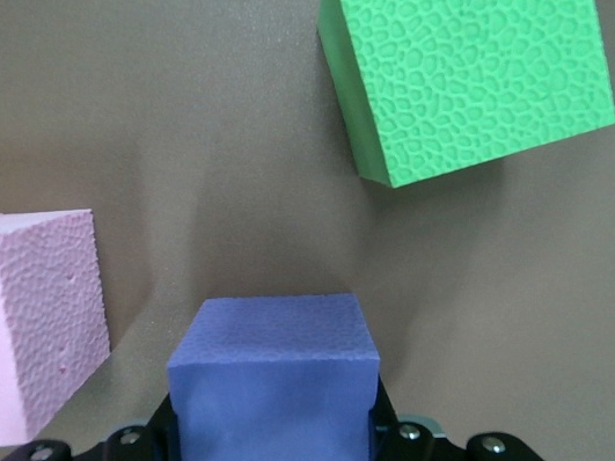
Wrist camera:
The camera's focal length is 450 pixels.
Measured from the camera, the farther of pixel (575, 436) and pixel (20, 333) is pixel (575, 436).
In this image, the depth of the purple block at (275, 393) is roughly 4.9 inches.
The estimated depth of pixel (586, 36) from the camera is 4.3 inches.
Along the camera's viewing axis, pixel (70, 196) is 6.8 inches out.
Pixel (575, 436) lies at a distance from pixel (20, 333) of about 8.6 inches.
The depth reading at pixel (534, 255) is 7.1 inches.
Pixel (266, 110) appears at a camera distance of 6.7 inches.
